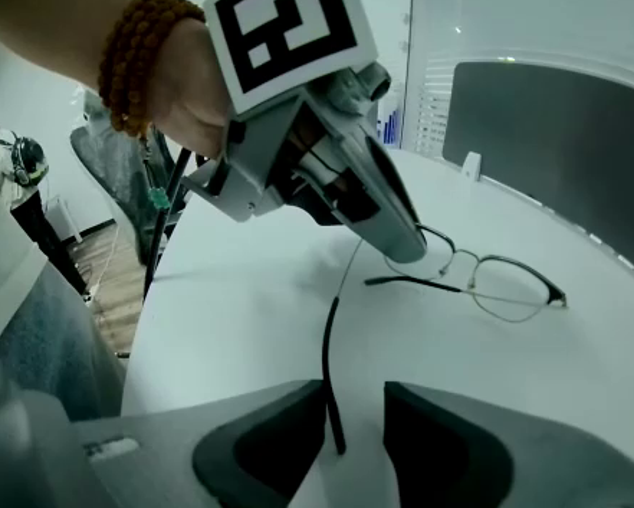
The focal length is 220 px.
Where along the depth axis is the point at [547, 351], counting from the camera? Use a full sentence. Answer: The distance from the camera to the point at [547, 351] is 0.10 metres.
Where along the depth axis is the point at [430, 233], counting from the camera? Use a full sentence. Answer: The distance from the camera to the point at [430, 233] is 0.24 metres.
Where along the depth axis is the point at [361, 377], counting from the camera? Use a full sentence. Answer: The distance from the camera to the point at [361, 377] is 0.12 metres.
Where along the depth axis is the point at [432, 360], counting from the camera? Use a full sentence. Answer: The distance from the camera to the point at [432, 360] is 0.12 metres.
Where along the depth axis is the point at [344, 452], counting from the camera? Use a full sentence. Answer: The distance from the camera to the point at [344, 452] is 0.09 metres.
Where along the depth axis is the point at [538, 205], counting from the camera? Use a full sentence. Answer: The distance from the camera to the point at [538, 205] is 0.27 metres.
